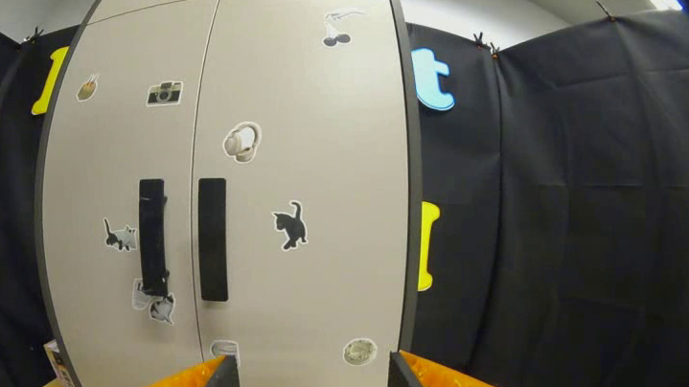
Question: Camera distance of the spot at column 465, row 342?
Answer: 882 millimeters

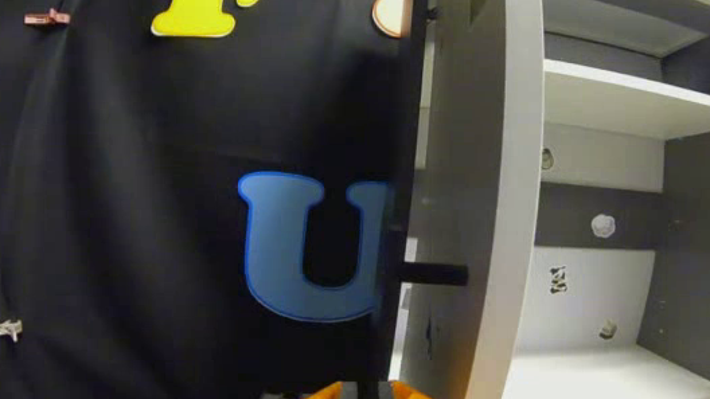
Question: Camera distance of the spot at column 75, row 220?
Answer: 680 millimeters

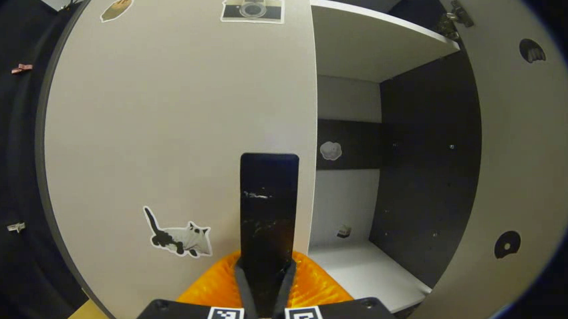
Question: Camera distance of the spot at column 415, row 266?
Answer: 302 millimeters

